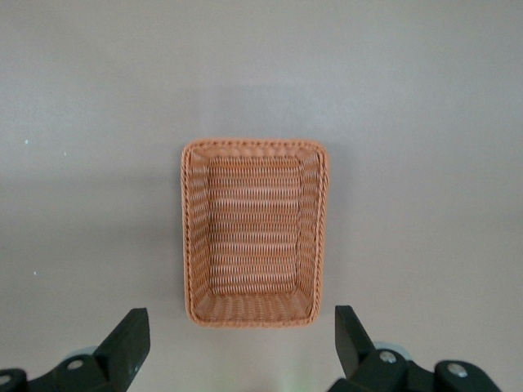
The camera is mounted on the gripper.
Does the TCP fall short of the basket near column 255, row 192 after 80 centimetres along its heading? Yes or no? No
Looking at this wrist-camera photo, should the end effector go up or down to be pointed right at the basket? Up
